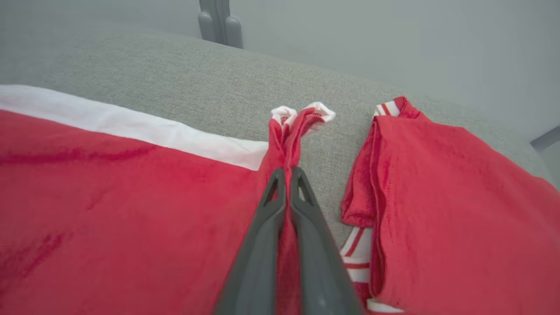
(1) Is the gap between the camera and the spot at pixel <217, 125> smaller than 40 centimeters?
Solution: Yep
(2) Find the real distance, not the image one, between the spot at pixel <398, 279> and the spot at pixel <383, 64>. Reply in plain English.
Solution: The straight-line distance between the spot at pixel <398, 279> and the spot at pixel <383, 64> is 55.1 centimeters.
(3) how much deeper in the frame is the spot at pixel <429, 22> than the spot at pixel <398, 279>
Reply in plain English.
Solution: The spot at pixel <429, 22> is farther from the camera than the spot at pixel <398, 279> by 31.4 centimeters.
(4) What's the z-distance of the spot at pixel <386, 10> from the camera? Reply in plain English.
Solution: Looking through the camera, the spot at pixel <386, 10> is about 43.9 centimeters away.
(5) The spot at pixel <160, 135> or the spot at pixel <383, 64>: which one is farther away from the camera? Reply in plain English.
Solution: Of the spot at pixel <160, 135> and the spot at pixel <383, 64>, the one farther from the camera is the spot at pixel <383, 64>.
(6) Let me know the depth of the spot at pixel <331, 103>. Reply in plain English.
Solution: The camera sees the spot at pixel <331, 103> at a depth of 24.0 centimeters.
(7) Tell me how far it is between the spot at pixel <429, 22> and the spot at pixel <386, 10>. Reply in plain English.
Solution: The distance from the spot at pixel <429, 22> to the spot at pixel <386, 10> is 9.3 centimeters.
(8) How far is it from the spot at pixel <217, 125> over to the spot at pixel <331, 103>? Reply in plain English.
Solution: The distance separating the spot at pixel <217, 125> and the spot at pixel <331, 103> is roughly 12.6 centimeters.
